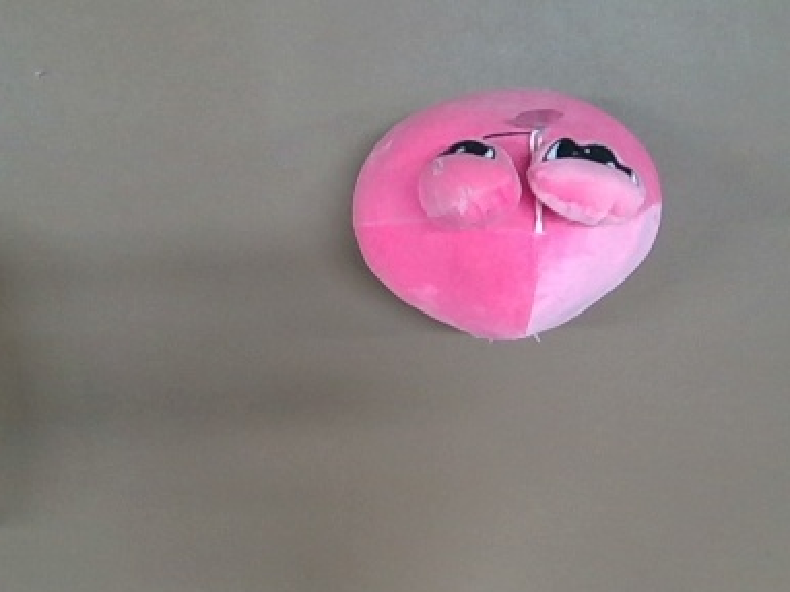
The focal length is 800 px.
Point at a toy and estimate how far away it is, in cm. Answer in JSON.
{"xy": [506, 207], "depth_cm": 38.5}
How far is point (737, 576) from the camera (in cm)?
64.0
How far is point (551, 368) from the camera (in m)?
0.599
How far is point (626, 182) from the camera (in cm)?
38.7
